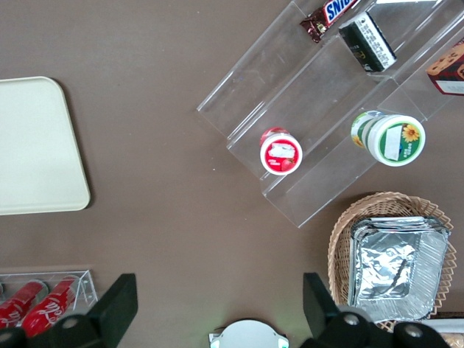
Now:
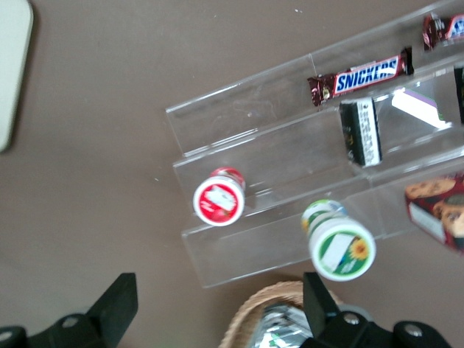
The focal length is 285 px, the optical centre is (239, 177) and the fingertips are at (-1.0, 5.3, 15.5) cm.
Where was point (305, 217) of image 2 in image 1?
[353, 134]
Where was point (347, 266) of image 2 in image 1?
[406, 149]
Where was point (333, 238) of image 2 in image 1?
[386, 134]
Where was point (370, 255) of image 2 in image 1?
[421, 133]
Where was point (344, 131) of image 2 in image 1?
[353, 51]
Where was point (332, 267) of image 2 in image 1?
[395, 156]
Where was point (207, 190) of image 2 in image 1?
[269, 150]
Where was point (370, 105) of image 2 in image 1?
[366, 18]
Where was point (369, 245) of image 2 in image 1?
[417, 126]
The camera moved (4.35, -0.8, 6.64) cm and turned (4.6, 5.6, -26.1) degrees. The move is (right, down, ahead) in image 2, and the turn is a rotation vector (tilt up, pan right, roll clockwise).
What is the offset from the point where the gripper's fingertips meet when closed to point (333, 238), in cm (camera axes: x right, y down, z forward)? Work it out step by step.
Match in image 1: (386, 134)
Lens distortion: small
Corrected for the turn = (386, 134) rotated by (-4.6, -5.6, 26.1) degrees = (352, 218)
Parallax in y = 218 − 238 = -20 px
Pixels from centre = 218 − 177 = 41 px
Depth = (focal length × move down − pixels from centre × move ahead) ÷ parallax = (285 × (-0.8) − 41 × 6.64) ÷ (-20) = (-228 − 272.24) ÷ (-20) = -500.24 ÷ (-20) = 25.0 cm
Right of the camera ≈ 8.4 cm
Down from the camera ≈ 5.4 cm
From the fingertips = (right, down, depth) − fingertips = (8.4, 5.4, 25.0) − (-1.0, 5.3, 15.5) = (9.4, 0.1, 9.5) cm
Between the fingers? no
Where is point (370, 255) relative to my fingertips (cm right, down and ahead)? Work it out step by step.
Match in image 1: (421, 133)
Lens distortion: small
Corrected for the turn = (421, 133) rotated by (-4.6, -5.6, 26.1) degrees = (381, 231)
Parallax in y = 231 − 255 = -24 px
Pixels from centre = 231 − 177 = 54 px
Depth = (focal length × move down − pixels from centre × move ahead) ÷ parallax = (285 × (-0.8) − 54 × 6.64) ÷ (-24) = (-228 − 358.56) ÷ (-24) = -586.56 ÷ (-24) = 24.4 cm
Right of the camera ≈ 11.4 cm
Down from the camera ≈ 6.8 cm
From the fingertips = (right, down, depth) − fingertips = (11.4, 6.8, 24.4) − (-1.0, 5.3, 15.5) = (12.4, 1.5, 8.9) cm
Between the fingers? no
